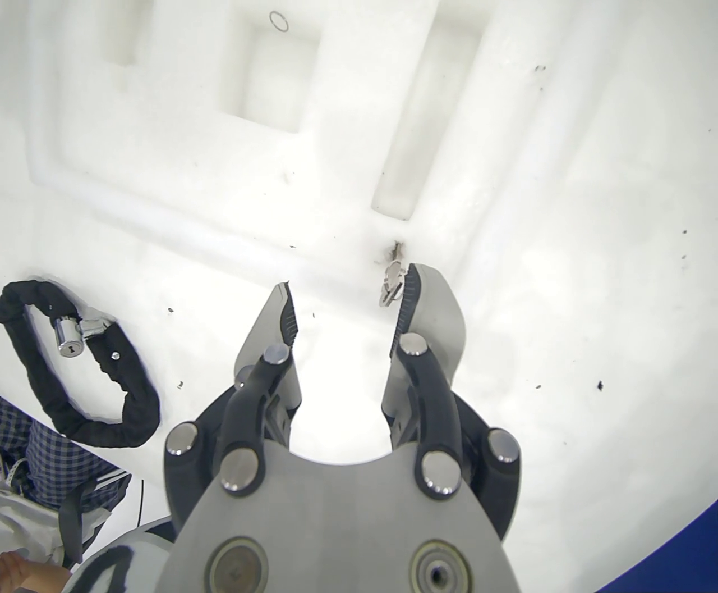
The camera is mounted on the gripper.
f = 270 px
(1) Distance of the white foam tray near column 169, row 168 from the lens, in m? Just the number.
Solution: 0.153
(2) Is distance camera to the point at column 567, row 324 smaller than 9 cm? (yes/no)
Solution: No.
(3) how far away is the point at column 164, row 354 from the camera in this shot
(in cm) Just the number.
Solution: 25.4
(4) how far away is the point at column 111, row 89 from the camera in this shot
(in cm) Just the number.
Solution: 14.6
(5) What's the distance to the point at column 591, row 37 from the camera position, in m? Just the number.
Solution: 0.097
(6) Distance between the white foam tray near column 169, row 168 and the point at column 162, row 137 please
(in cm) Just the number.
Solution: 1.8
